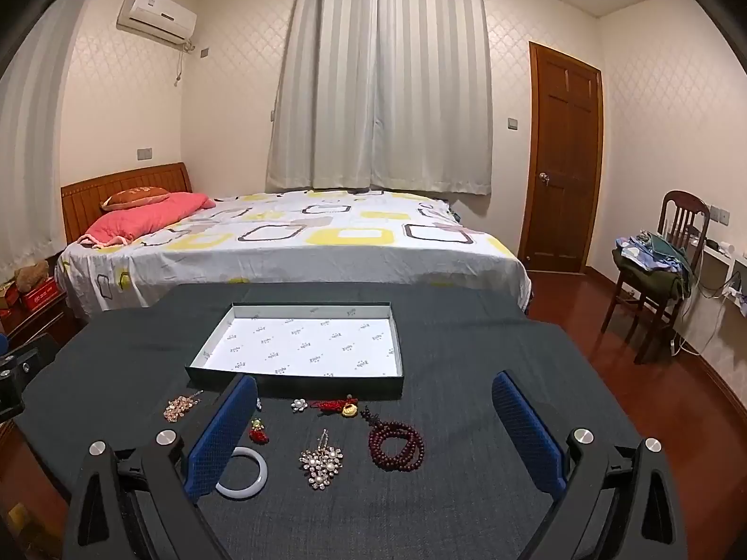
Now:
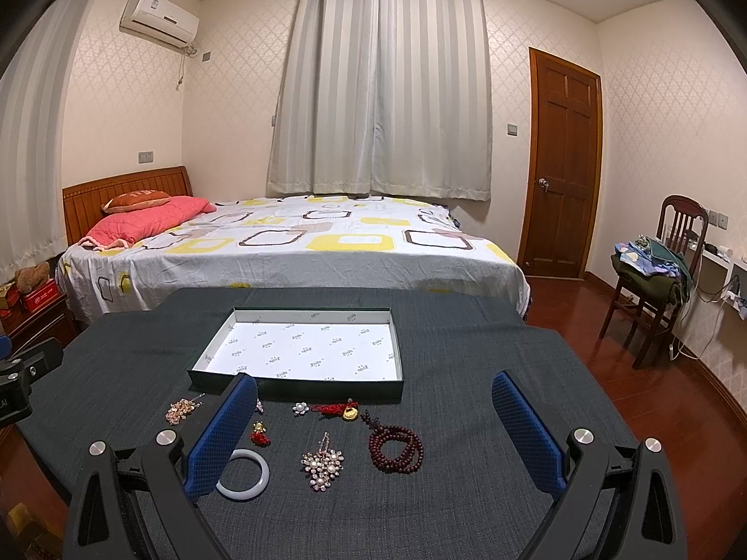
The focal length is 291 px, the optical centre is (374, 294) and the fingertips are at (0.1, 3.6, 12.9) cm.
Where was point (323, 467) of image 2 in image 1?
[322, 465]
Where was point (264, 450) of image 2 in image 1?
[262, 447]
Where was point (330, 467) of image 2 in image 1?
[329, 465]
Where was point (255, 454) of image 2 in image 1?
[253, 452]
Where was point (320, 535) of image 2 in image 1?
[320, 534]
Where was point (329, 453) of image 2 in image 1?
[328, 451]
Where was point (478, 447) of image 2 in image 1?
[479, 444]
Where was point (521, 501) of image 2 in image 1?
[523, 499]
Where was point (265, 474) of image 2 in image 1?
[263, 472]
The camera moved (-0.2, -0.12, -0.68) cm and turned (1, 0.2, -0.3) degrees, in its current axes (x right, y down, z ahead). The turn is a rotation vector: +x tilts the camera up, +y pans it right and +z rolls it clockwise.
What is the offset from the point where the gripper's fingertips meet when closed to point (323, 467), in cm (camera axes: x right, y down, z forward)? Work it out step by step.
Match in image 1: (322, 465)
Lens distortion: too large to triangulate
Depth by eye ≈ 27.9 cm
Right of the camera ≈ -5.6 cm
Down from the camera ≈ 19.3 cm
From the fingertips = (right, down, depth) - fingertips = (-5.6, 19.3, 27.9) - (0.1, 3.6, 12.9) = (-5.7, 15.7, 15.0) cm
Would the fingertips close on that exact spot? no
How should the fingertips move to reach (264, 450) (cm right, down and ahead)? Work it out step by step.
Match in image 1: (262, 447)
Lens distortion: too large to triangulate
Depth by eye ≈ 29.9 cm
Right of the camera ≈ -13.4 cm
Down from the camera ≈ 18.9 cm
From the fingertips = (right, down, depth) - fingertips = (-13.4, 18.9, 29.9) - (0.1, 3.6, 12.9) = (-13.5, 15.3, 17.0) cm
Would the fingertips close on that exact spot? no
